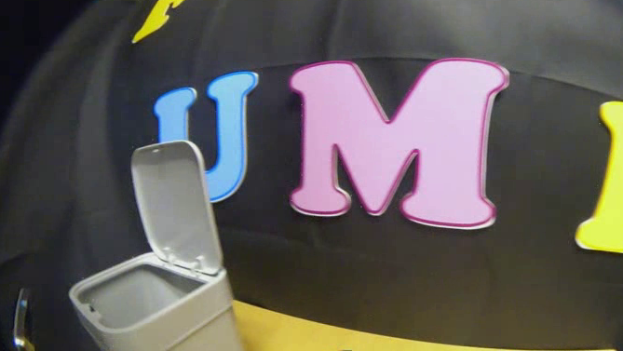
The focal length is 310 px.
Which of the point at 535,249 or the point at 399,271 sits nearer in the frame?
the point at 535,249

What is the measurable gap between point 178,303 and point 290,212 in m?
0.306

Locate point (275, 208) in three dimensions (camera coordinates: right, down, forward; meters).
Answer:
(-0.069, 0.066, 0.560)

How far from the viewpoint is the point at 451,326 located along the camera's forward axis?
0.447 meters

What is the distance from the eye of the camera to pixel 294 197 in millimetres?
531

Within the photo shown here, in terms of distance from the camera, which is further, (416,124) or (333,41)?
(333,41)

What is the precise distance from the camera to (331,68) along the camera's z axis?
466 millimetres

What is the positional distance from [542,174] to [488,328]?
0.349 meters

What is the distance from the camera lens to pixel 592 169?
29.5 cm

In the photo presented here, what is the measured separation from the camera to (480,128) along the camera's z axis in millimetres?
372

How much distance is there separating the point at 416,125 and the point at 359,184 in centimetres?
13.8

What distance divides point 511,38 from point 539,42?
4.6 centimetres

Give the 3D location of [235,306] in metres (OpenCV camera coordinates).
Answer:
(-0.233, 0.374, 0.722)

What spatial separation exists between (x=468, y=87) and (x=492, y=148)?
0.362 feet

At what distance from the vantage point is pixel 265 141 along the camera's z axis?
541 millimetres

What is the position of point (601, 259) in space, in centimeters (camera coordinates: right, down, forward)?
(46.3, 13.2, 29.2)

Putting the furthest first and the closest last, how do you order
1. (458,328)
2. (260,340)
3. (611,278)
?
(260,340) > (458,328) > (611,278)

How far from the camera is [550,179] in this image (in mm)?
330

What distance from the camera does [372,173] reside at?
0.455m

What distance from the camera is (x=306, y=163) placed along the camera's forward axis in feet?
1.662

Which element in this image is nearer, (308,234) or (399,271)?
(399,271)

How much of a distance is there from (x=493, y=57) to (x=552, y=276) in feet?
1.395

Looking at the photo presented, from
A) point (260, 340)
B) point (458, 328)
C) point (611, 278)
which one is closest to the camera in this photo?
point (611, 278)
